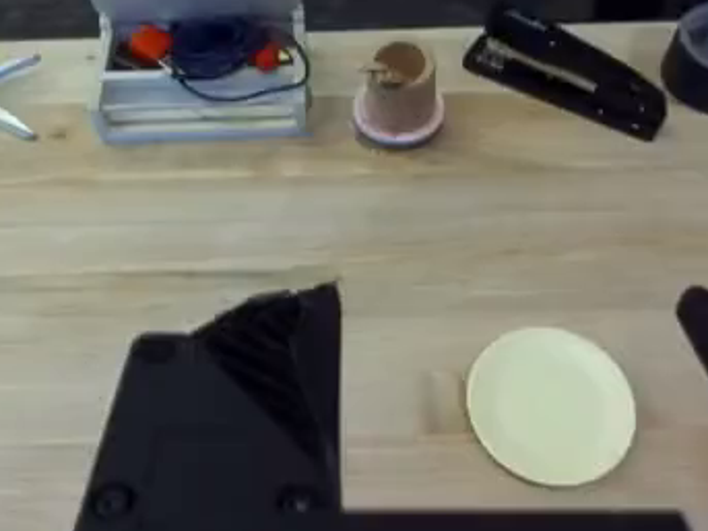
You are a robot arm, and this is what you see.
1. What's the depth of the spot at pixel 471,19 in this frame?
Around 198.2 cm.
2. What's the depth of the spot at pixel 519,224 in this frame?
Around 61.3 cm.
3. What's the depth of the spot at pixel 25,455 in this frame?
Around 51.8 cm.
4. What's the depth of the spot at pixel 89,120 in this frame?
Around 67.7 cm.
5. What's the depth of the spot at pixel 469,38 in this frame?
Around 72.3 cm.
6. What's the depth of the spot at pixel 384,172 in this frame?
Around 64.2 cm.
